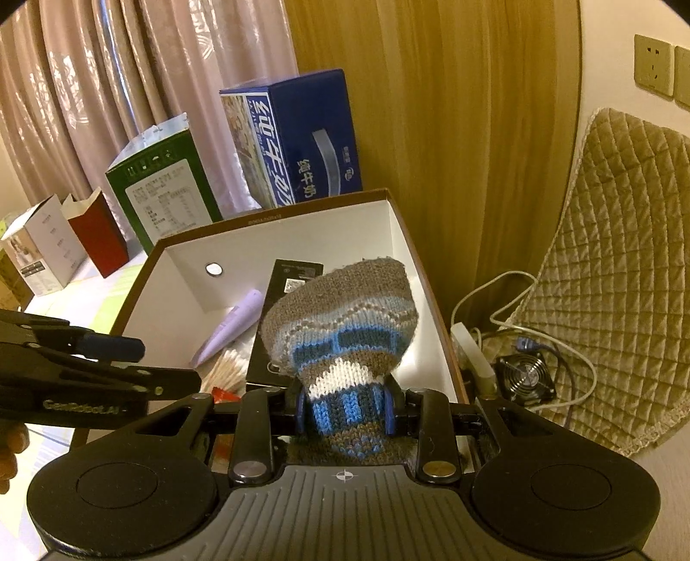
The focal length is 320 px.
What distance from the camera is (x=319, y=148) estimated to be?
32.8 cm

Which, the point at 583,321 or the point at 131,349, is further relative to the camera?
the point at 583,321

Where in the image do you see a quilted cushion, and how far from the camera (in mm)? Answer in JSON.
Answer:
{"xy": [613, 268], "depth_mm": 366}

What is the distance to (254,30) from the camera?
90.1cm

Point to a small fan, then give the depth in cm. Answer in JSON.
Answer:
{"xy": [524, 380], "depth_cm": 55.3}

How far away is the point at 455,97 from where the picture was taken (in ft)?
1.390

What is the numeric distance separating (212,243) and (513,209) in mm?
564

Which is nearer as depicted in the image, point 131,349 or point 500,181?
point 131,349

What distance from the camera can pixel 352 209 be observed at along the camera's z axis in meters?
0.298

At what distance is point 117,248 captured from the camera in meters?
0.499

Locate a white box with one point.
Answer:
[43, 255]

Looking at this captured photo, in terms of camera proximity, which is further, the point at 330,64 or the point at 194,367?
the point at 330,64

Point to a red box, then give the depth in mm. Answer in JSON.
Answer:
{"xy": [99, 233], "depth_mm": 458}

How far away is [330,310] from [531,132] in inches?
22.26

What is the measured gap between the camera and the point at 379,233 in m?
0.319

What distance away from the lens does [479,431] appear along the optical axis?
0.077 m

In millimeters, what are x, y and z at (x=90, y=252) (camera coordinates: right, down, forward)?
(-469, -87, 459)

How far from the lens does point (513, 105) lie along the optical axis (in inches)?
16.77

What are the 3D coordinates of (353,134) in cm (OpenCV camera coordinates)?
(1.1, -19.2, 34.3)

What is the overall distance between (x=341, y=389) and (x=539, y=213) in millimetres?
668
